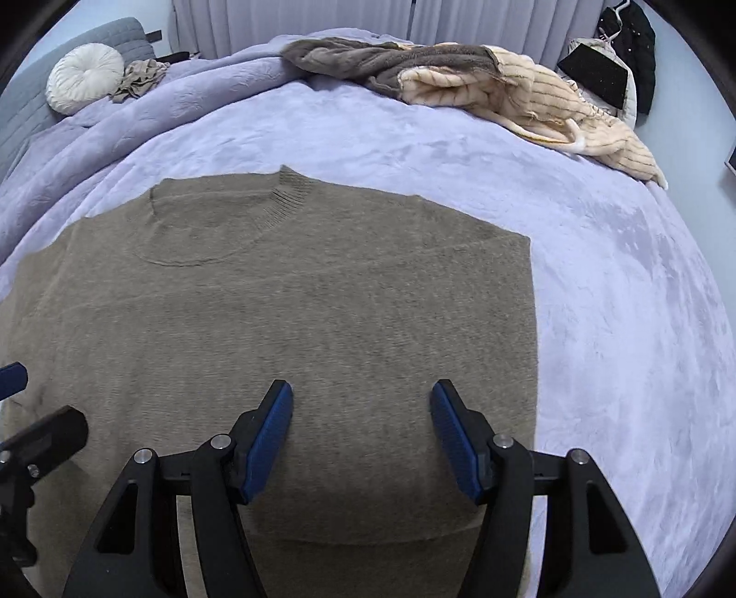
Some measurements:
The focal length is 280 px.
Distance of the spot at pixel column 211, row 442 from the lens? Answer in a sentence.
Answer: The camera is 7.1 centimeters from the spot at pixel column 211, row 442.
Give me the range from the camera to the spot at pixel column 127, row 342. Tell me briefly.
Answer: Roughly 13.1 centimeters.
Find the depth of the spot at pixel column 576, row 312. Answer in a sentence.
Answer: That's 15.4 centimeters.
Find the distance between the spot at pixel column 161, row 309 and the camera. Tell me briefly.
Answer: Maybe 14.4 centimeters.
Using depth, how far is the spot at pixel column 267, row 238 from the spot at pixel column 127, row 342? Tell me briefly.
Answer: About 11.5 centimeters apart.
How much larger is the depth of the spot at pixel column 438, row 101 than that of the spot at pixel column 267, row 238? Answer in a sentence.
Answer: My estimate is 12.6 centimeters.
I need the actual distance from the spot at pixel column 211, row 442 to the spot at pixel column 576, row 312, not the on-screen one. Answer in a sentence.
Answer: They're about 21.5 centimeters apart.
